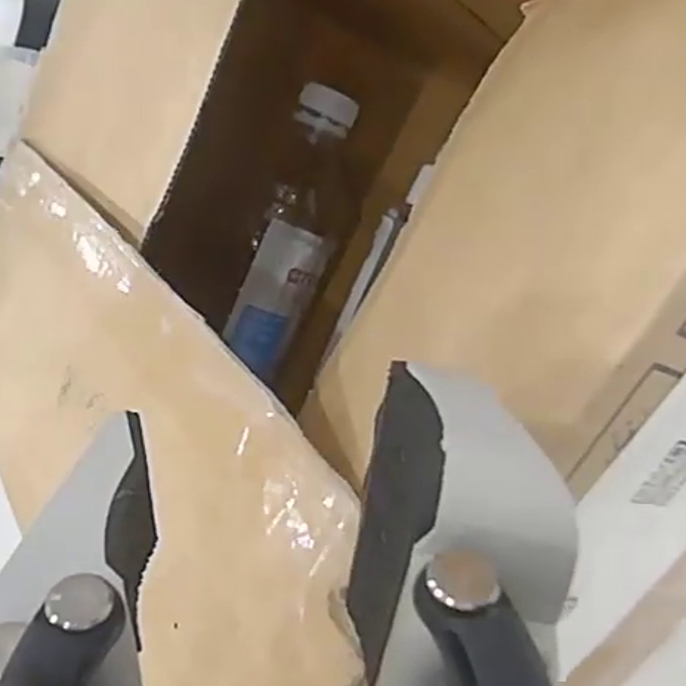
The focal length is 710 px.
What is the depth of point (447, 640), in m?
0.080
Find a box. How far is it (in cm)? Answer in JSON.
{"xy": [683, 145], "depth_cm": 12.1}
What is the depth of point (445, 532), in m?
0.090
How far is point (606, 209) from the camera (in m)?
0.134
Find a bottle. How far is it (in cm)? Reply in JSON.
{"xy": [309, 215], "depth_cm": 35.9}
